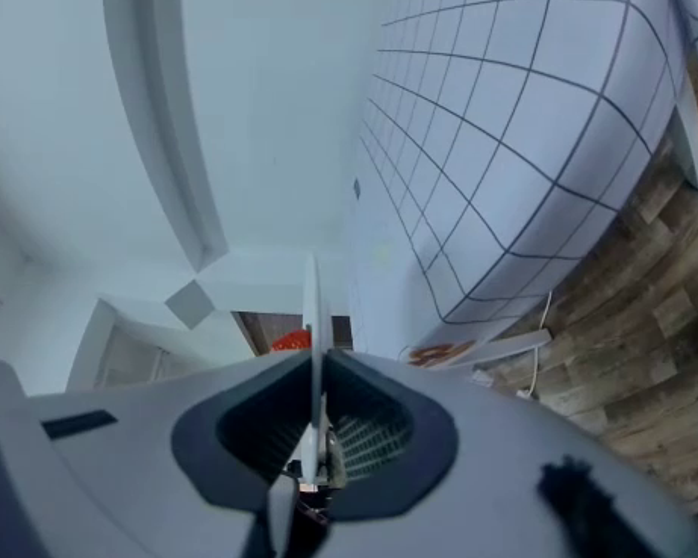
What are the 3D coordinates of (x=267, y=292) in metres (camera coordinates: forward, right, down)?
(1.177, -0.430, 0.081)

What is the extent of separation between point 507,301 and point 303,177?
796mm

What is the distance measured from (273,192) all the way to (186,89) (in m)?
0.504

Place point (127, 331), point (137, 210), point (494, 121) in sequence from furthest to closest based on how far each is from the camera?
point (127, 331)
point (137, 210)
point (494, 121)

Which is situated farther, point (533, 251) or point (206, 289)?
point (206, 289)

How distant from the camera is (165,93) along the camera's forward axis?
448 mm

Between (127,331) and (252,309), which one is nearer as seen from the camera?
(252,309)

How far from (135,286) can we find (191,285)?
1.053 feet

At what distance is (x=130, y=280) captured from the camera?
93.3 centimetres

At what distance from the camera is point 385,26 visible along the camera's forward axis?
0.344 m

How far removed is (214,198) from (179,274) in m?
0.481

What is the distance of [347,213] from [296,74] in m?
0.493

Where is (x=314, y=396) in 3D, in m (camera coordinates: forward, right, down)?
(0.109, -0.016, 0.058)

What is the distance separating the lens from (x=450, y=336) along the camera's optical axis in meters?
0.309

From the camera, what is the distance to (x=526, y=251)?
0.174 m

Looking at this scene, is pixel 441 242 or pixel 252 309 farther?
pixel 252 309

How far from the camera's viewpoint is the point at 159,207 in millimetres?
673

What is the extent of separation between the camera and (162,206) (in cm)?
67.5

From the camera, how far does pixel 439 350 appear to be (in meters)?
0.353

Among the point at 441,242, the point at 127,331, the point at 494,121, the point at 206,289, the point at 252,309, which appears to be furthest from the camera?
the point at 127,331

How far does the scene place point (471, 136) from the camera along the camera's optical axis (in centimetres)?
19.4

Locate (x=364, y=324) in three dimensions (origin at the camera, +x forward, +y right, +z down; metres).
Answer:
(0.576, 0.038, 0.113)

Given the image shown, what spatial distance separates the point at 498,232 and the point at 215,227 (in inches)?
45.07
